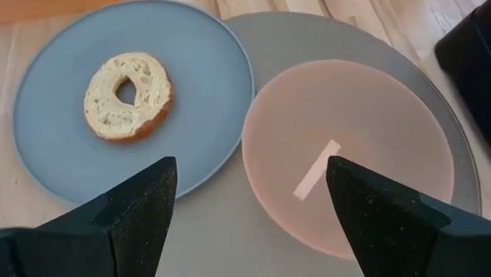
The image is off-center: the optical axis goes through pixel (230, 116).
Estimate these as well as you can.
Can you work out the 3D position of the bagel relative to the camera? Please use x right, y down, z forward and give the numbers in inches. -> [-4.3, 0.2, 11.9]
